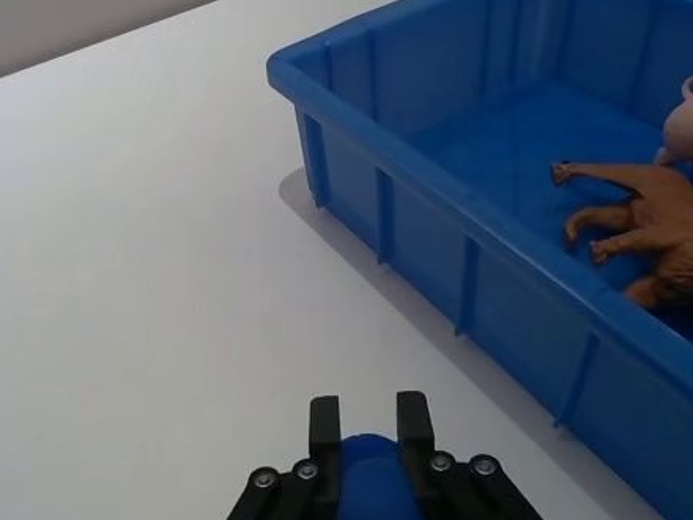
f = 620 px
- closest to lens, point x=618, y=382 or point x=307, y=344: point x=618, y=382
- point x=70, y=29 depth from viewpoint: 41.0 centimetres
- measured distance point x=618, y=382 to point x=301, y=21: 33.7 centimetres
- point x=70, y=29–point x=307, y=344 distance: 31.2 centimetres
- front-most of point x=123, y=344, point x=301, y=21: point x=123, y=344
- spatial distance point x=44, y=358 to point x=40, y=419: 2.7 centimetres
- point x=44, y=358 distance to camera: 23.6 centimetres
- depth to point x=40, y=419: 21.8 centimetres
